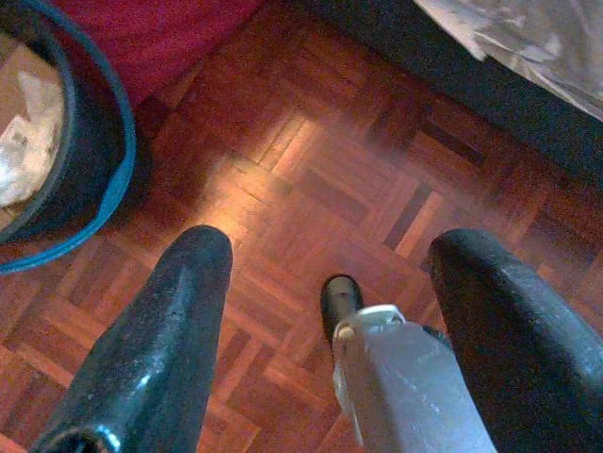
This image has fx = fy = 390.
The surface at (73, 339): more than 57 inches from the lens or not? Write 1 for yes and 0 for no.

0

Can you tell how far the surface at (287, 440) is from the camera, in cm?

63.9 centimeters

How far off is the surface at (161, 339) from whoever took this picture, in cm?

6.0 centimeters

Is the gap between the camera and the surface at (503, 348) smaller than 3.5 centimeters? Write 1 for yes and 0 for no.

0

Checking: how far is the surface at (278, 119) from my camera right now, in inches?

25.7 inches

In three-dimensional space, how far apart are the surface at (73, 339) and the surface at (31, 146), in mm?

355 millimeters

